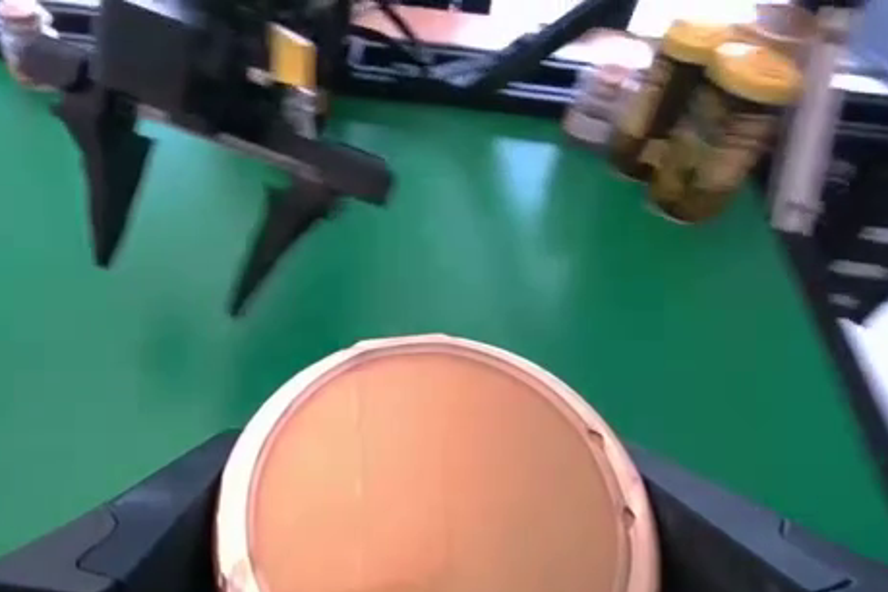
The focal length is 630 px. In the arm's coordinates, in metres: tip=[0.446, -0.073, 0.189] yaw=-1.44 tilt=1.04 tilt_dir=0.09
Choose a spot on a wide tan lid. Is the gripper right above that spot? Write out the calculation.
Wide tan lid: pixel (432, 513)
Going straight down, the gripper lands at: (417, 464)
Gap right in the image ≈ 0.000 m
Gap up in the image ≈ -0.016 m
Image right, in the arm's axes = (cos(yaw), sin(yaw)) = (cos(-1.44), sin(-1.44)) = (0.130, -0.991)
Image up, in the arm's axes = (-sin(yaw), cos(yaw)) = (0.991, 0.130)
Move = gap right × image right + gap up × image up = 0.000 × (0.130, -0.991) + (-0.016) × (0.991, 0.130) = (-0.016, -0.002) m
New position = tip + move = (0.446, -0.073) + (-0.016, -0.002) = (0.430, -0.075) m
Length of the move = √((-0.016)² + (-0.002)²) = 0.016 m
Lined up (within 0.02 m)? 0.016 < 0.02, so yes
